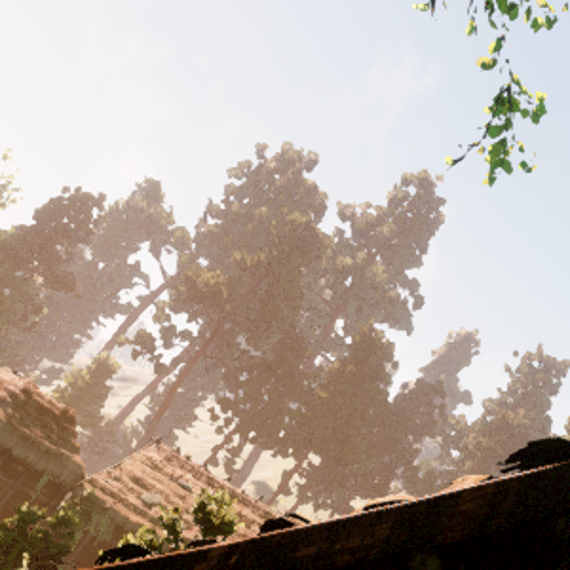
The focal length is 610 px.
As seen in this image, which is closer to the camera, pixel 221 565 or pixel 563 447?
pixel 221 565

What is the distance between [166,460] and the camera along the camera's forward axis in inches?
1417

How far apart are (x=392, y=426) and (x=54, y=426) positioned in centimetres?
4022

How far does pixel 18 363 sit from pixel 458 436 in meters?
53.0

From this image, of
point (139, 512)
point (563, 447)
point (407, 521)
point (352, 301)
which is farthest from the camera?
point (352, 301)

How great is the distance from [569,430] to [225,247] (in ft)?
154

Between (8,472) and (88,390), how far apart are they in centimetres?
3099

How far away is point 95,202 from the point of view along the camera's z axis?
70383 millimetres

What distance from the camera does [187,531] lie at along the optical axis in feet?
102

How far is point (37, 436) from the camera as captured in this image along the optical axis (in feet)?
103

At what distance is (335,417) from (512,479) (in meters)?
57.3

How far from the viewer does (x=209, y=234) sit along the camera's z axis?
260 ft

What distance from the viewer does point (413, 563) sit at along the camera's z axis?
12.1 ft

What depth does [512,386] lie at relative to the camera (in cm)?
7485

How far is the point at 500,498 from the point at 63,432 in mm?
32663

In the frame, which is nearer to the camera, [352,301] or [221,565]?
[221,565]

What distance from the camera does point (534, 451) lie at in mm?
4511

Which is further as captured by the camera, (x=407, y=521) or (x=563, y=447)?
(x=563, y=447)

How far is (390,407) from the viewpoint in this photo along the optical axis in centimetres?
7003

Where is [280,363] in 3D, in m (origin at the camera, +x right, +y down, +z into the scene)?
(-0.29, 8.31, 62.63)

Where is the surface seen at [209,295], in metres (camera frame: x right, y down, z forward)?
(-6.80, 1.52, 61.38)

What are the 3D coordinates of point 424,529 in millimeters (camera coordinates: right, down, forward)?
(932, 1641, 3788)

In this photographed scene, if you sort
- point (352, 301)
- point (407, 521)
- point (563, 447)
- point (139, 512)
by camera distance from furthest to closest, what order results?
point (352, 301), point (139, 512), point (563, 447), point (407, 521)
